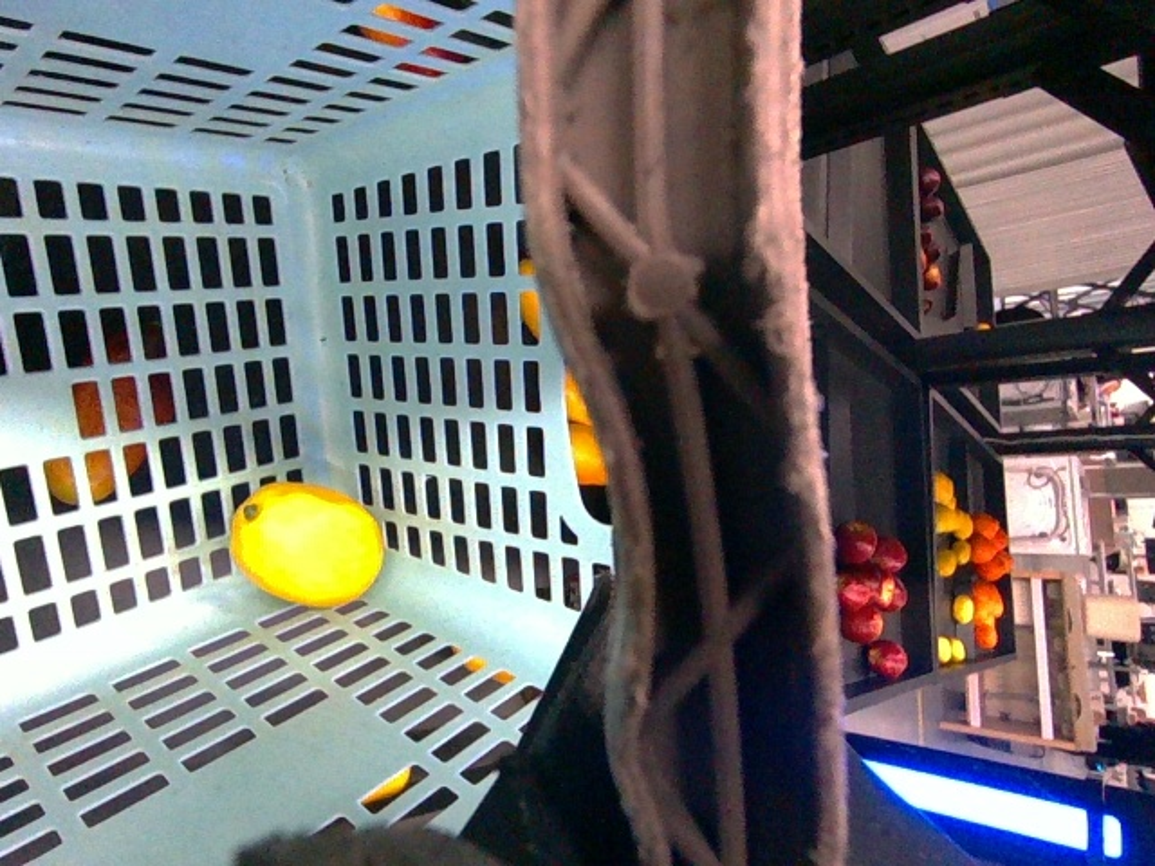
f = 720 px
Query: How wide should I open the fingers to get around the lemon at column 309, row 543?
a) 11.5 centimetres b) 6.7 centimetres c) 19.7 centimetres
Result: b
